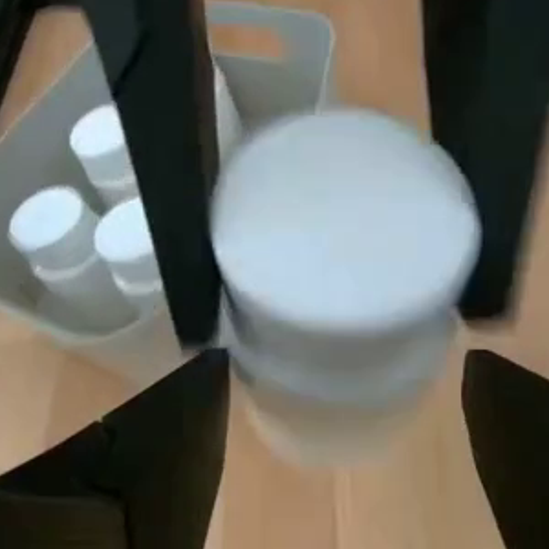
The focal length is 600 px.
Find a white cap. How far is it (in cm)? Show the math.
Pixel: (121, 231)
Edge pixels: (114, 206), (133, 283)
Size in pixels = sqrt((133 - 114)^2 + (283 - 206)^2) = 79 px
Actual size ≈ 3.5 cm
Distance from the camera = focal length * actual size / size in pixels = 600 * 3.5 / 79 = 26.6 cm
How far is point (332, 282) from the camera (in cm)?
7.6
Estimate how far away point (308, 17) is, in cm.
29.0
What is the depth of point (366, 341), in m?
0.08
